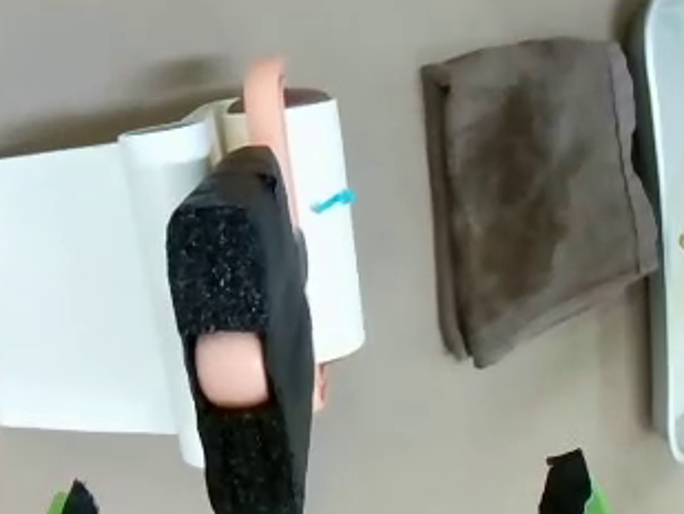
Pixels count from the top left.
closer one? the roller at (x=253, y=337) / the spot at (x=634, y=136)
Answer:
the roller at (x=253, y=337)
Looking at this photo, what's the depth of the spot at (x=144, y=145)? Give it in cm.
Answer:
22.1 cm
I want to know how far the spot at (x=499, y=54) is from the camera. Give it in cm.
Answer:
42.7 cm
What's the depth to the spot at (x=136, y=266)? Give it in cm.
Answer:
24.9 cm
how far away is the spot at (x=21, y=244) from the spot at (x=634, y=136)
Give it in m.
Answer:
0.414 m
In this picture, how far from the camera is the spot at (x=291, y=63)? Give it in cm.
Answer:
35.4 cm
